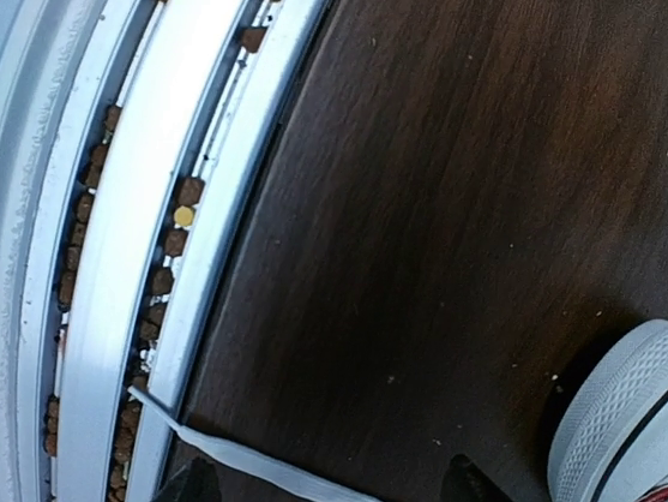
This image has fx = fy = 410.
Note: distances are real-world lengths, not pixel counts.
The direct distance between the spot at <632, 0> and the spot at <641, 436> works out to 0.15 m.
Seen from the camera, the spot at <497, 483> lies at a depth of 0.14 m.
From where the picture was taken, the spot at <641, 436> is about 0.09 m away.
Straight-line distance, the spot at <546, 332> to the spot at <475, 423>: 0.04 m.
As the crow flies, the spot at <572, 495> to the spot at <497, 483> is 0.04 m.
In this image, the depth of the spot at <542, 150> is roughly 0.11 m.
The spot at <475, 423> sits 0.13 m from the camera.
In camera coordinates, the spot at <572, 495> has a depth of 0.11 m.
